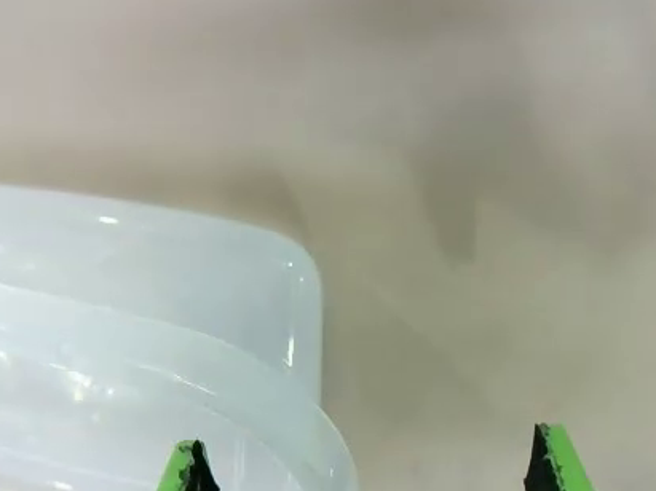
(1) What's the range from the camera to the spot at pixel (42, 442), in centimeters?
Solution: 23 cm
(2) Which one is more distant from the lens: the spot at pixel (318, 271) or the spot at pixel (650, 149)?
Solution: the spot at pixel (318, 271)
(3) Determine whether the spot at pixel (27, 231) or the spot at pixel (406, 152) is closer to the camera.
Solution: the spot at pixel (406, 152)
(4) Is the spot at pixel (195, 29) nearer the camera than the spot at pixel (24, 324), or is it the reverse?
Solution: the spot at pixel (195, 29)
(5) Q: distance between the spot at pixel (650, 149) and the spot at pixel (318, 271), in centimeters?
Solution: 11 cm
